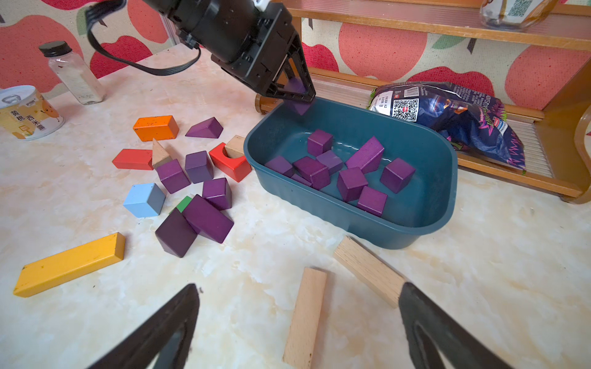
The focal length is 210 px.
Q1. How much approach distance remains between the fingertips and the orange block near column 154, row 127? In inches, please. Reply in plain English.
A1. 11.4 inches forward.

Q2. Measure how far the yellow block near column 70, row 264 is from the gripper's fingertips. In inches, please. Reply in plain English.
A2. It measures 11.1 inches.

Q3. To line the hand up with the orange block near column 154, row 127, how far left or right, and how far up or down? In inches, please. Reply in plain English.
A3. About 9.7 inches left and 0.0 inches up.

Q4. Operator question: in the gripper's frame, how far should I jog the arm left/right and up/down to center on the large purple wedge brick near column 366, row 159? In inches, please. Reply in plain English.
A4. Aligning the claw with the large purple wedge brick near column 366, row 159 in the end effector's frame takes 3.8 inches right and 0.9 inches down.

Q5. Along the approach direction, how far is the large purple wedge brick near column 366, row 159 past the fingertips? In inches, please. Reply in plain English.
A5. 8.5 inches in the pointing direction.

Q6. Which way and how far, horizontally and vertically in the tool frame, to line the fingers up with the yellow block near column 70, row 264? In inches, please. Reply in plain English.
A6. The in-plane displacement from the gripper axis to the yellow block near column 70, row 264 amounts to 9.7 inches left and 3.6 inches down.

